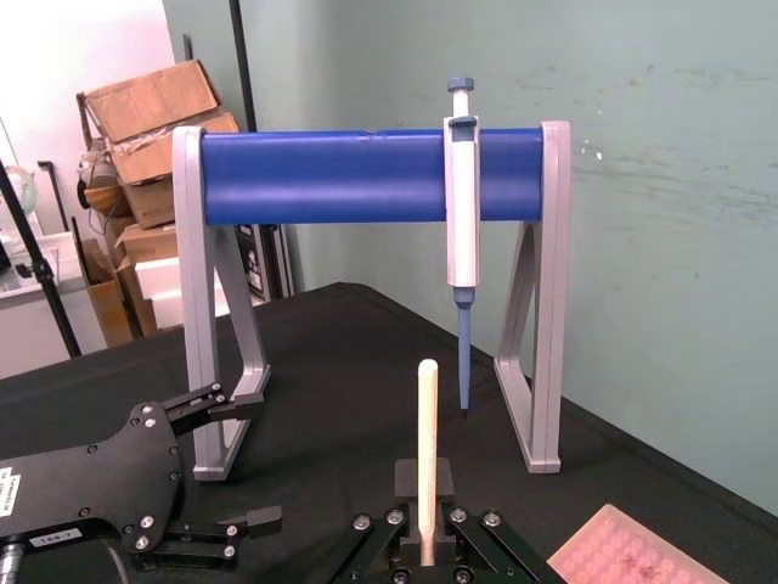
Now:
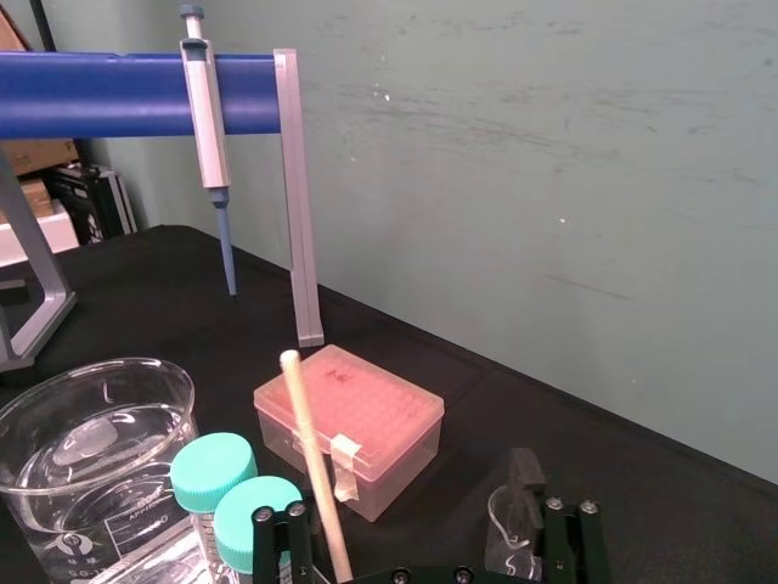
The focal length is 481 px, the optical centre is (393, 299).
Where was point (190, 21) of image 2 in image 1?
[458, 95]
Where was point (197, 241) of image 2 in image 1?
[375, 304]
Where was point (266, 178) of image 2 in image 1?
[434, 230]
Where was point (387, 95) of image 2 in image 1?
[599, 153]
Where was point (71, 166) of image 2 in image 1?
hidden
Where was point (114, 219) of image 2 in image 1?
[272, 257]
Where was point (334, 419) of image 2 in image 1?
out of view
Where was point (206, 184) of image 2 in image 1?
[455, 282]
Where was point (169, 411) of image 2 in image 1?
out of view
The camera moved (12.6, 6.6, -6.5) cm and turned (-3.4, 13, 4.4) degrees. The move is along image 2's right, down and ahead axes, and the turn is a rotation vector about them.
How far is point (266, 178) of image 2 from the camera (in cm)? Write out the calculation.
Match in image 1: (434, 230)
Lens distortion: small
With the camera's turn undone = (434, 230) rotated by (3.4, -13, -4.4) degrees = (318, 201)
Disparity in x = 318 - 266 = 52 px
Pixels from centre = 318 - 393 = -75 px
Depth = (focal length * move right - pixels from centre * move ahead) / disparity = (481 * 12.6 - (-75) * (-6.5)) / 52 = (6060.6 - 487.5) / 52 = 5573.1 / 52 = 107.2 cm
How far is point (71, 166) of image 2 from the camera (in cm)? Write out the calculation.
Match in image 1: hidden, so can't triangulate
Estimated depth: about 153.2 cm
